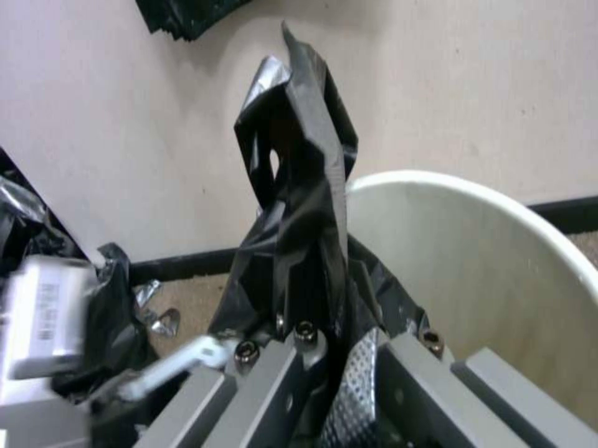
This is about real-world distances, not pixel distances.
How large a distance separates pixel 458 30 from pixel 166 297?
672 millimetres

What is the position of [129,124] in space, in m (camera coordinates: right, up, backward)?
(-0.292, 0.133, -0.517)

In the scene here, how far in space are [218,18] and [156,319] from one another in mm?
488

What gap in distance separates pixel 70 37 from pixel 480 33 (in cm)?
57.6

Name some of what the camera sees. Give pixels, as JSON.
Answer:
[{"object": "bag", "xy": [306, 186]}, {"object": "bin", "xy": [499, 274]}]

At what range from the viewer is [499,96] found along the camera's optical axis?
424mm

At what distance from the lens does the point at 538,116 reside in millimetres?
432

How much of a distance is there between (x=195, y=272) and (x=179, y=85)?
1.124 ft

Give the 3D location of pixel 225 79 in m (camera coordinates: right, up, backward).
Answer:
(-0.113, 0.169, -0.459)

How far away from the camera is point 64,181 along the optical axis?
60.3 cm

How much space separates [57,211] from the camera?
0.652m

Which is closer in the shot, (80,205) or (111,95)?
(111,95)

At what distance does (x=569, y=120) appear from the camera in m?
0.430

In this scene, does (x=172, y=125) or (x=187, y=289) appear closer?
(x=172, y=125)

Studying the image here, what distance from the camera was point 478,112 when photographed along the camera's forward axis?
44.0 centimetres

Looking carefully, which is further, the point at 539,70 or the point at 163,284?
the point at 163,284

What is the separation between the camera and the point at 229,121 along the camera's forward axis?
0.495 meters

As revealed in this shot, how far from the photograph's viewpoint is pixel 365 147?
49.4cm
